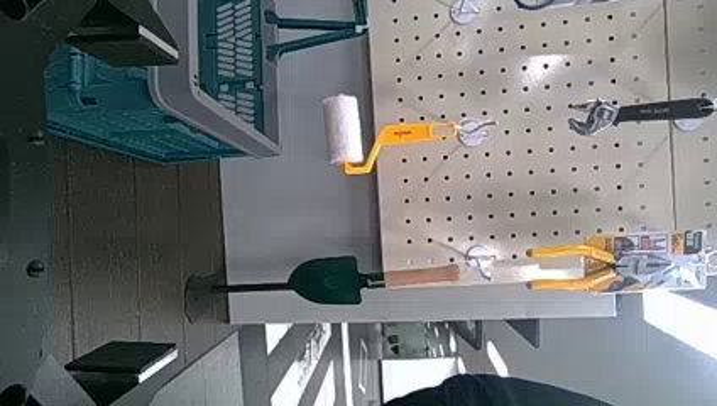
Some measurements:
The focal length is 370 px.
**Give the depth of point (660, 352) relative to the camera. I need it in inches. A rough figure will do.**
roughly 98 inches

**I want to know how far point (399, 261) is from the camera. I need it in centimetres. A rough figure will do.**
roughly 53 centimetres

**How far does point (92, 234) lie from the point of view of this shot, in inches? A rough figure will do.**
roughly 13 inches

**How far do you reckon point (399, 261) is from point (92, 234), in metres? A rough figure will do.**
roughly 0.36 metres

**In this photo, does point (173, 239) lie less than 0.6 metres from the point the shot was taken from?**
yes

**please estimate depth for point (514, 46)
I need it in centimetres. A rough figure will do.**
roughly 51 centimetres

